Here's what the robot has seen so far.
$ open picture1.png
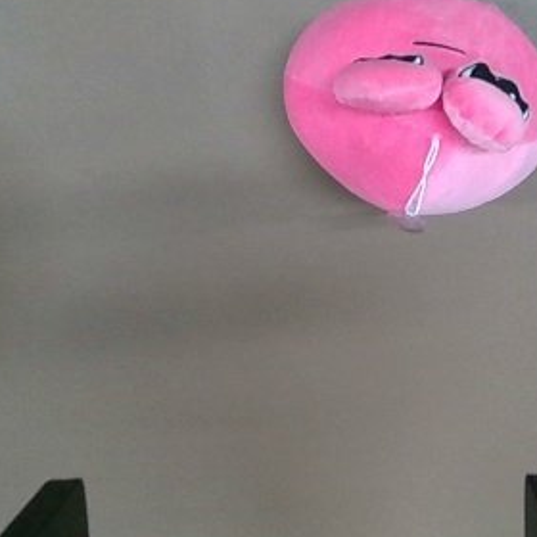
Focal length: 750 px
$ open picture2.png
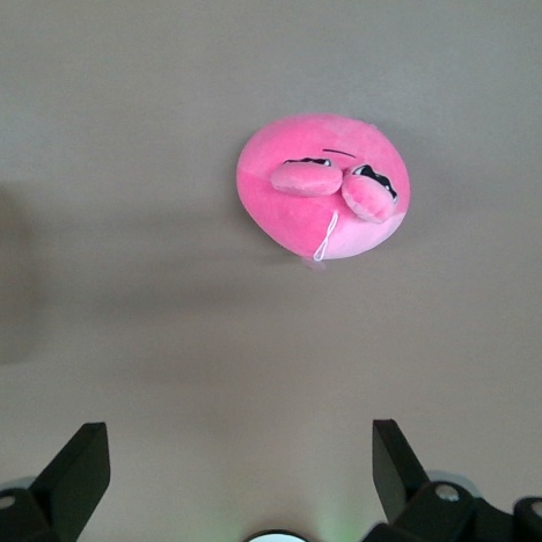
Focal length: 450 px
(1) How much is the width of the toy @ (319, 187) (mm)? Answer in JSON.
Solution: {"answer_mm": 174}
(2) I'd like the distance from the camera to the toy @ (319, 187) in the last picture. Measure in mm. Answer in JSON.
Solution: {"answer_mm": 384}
